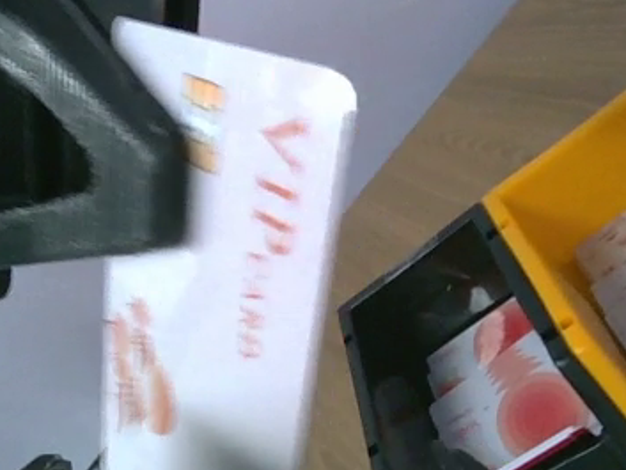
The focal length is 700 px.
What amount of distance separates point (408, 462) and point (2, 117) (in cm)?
31.6

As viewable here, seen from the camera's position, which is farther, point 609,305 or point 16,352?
point 16,352

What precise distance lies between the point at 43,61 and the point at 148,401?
5.6 cm

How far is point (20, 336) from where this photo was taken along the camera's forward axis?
680 mm

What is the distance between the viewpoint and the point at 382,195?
685mm

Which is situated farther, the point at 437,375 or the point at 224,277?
the point at 437,375

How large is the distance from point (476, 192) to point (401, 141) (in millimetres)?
155

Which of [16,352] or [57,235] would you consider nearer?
[57,235]

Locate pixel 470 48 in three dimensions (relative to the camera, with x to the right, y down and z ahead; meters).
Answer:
(0.170, -0.203, 0.778)

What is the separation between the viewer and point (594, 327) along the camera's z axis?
366 mm

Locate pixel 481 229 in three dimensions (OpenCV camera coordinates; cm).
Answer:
(10.1, -0.3, 43.0)

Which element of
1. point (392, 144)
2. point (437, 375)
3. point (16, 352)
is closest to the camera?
point (437, 375)

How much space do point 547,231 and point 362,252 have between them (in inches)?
8.87

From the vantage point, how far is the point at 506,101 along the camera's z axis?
0.634 metres

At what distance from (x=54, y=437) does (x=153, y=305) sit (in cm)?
70.5

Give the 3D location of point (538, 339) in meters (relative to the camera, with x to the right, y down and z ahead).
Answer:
(0.137, 0.064, 0.436)

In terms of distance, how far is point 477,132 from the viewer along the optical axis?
25.05 inches

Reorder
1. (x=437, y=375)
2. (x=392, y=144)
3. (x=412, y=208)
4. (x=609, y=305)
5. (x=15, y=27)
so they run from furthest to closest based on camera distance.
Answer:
(x=392, y=144), (x=412, y=208), (x=437, y=375), (x=609, y=305), (x=15, y=27)

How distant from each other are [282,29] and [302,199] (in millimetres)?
653

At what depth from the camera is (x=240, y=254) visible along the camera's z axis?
8.4cm

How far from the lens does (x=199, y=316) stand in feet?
0.308

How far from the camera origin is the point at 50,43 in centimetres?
9.9

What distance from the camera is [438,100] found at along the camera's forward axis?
0.719 meters
